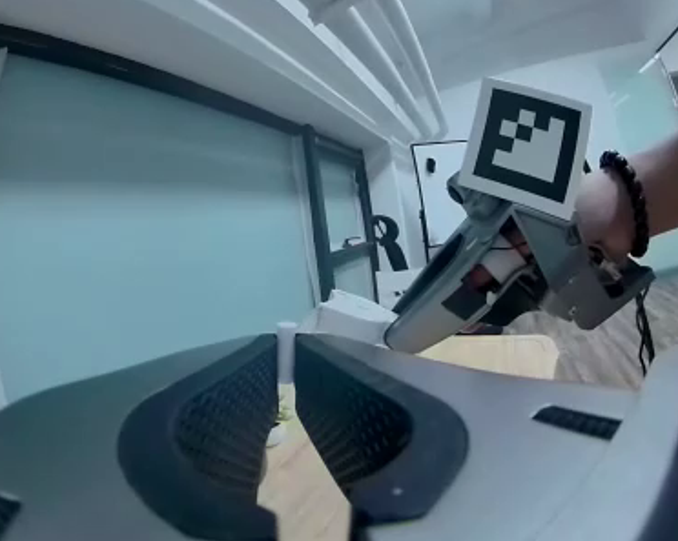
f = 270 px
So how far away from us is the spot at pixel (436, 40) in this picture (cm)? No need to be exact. About 247 centimetres from the camera.
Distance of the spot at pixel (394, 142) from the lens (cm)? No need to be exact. That's 242 centimetres.
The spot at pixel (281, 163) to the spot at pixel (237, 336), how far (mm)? Just about 946 millimetres.
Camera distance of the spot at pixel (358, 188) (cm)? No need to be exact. Maybe 237 centimetres.
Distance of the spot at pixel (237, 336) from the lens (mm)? It's roughly 1155 millimetres from the lens.
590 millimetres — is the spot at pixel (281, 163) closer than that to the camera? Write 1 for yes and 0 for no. 0
